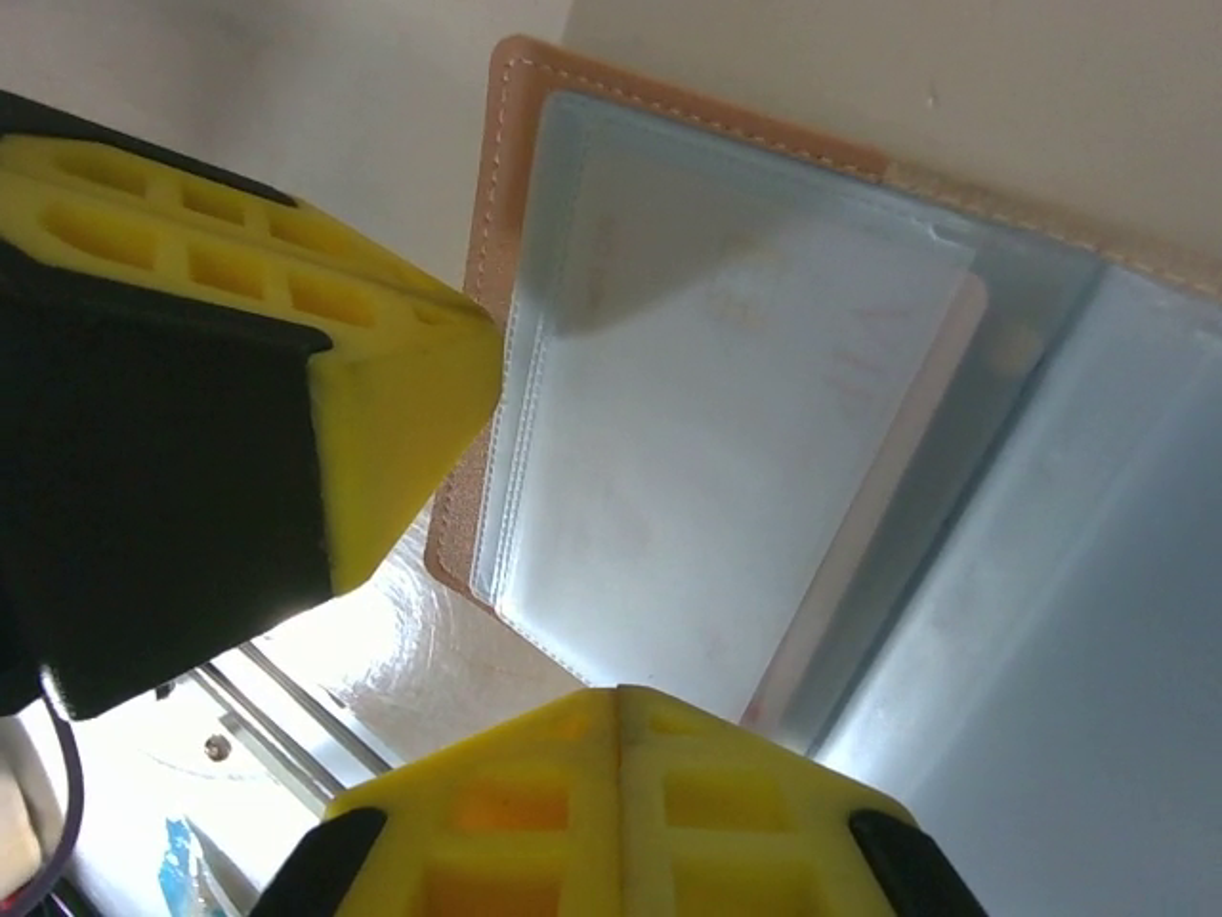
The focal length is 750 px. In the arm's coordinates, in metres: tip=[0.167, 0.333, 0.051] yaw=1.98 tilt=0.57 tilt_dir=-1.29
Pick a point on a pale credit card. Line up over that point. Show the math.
Pale credit card: at (745, 440)
Going straight down, the gripper lands at: (727, 603)
Gap right in the image ≈ 0.001 m
Gap up in the image ≈ 0.028 m
Image right, in the arm's axes = (cos(yaw), sin(yaw)) = (cos(1.98), sin(1.98)) = (-0.398, 0.917)
Image up, in the arm's axes = (-sin(yaw), cos(yaw)) = (-0.917, -0.398)
Move = gap right * image right + gap up * image up = 0.001 * (-0.398, 0.917) + 0.028 * (-0.917, -0.398) = (-0.026, -0.010) m
New position = tip + move = (0.167, 0.333) + (-0.026, -0.010) = (0.141, 0.323) m
Distance to move = sqrt((-0.026)^2 + (-0.010)^2) = 0.028 m
Lined up before moving (within 0.02 m)? 0.028 >= 0.02, so no
